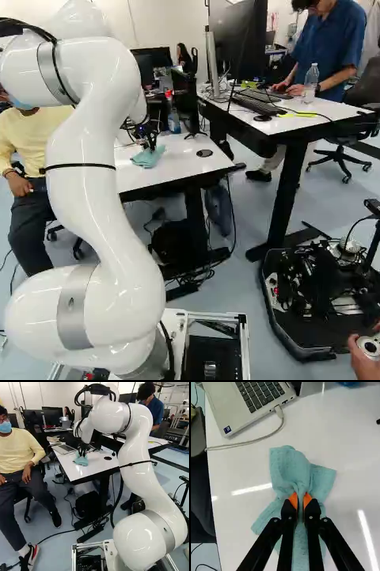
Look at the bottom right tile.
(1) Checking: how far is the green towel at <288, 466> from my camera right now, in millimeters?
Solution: 170 mm
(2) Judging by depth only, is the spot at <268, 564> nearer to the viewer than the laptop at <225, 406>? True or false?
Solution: true
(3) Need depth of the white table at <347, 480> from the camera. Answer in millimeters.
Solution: 191 mm
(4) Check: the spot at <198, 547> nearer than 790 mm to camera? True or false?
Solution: false
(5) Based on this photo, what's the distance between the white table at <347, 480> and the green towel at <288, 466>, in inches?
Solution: 5.3 in
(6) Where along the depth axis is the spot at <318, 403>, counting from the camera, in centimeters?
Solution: 23.6 cm
